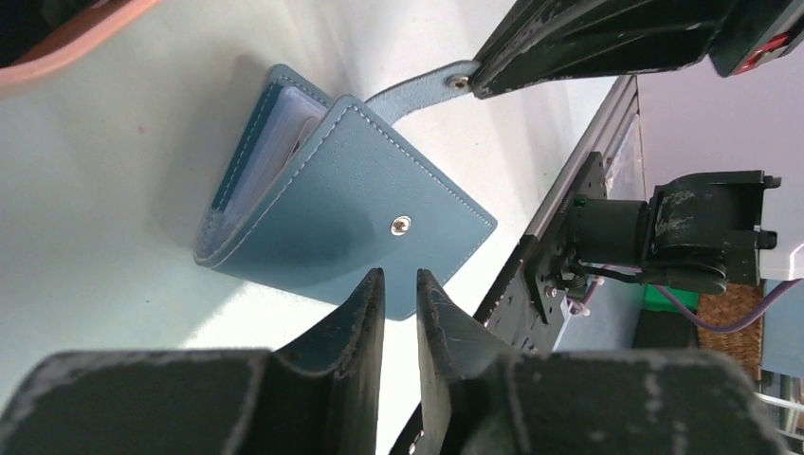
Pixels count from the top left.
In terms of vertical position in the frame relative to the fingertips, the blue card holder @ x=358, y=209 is further up.
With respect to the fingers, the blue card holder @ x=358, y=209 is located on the left.
